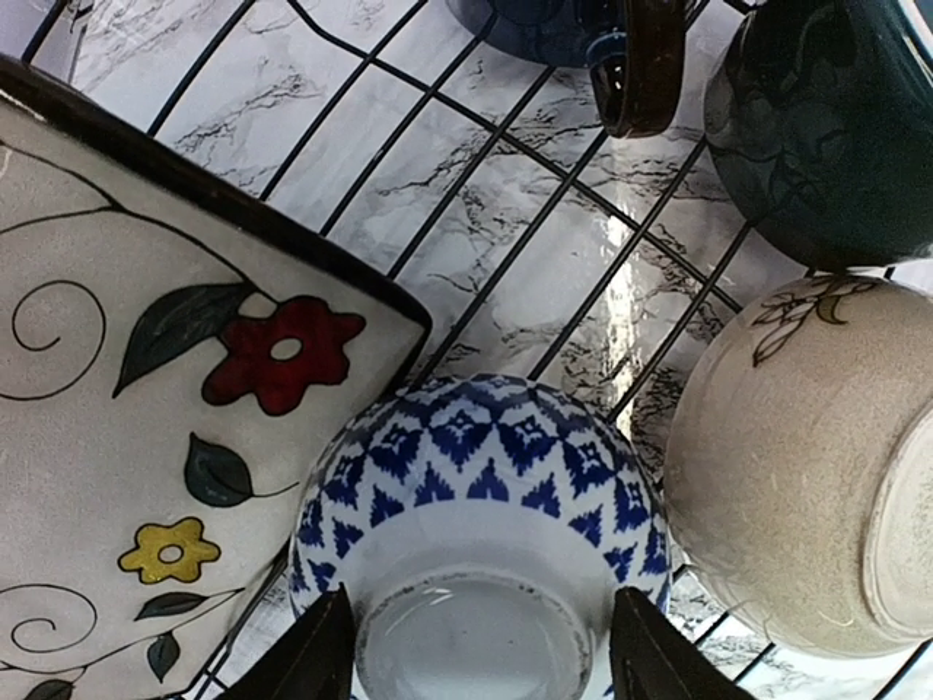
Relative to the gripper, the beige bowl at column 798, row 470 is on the right.
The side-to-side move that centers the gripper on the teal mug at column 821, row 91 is 6.8 cm to the right.
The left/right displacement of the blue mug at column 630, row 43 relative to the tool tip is 3.2 cm to the right.
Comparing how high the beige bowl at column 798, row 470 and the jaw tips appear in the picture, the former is higher.
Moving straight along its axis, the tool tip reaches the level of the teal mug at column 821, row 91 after 2.5 cm.
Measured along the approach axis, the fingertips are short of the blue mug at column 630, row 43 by 4.4 cm.
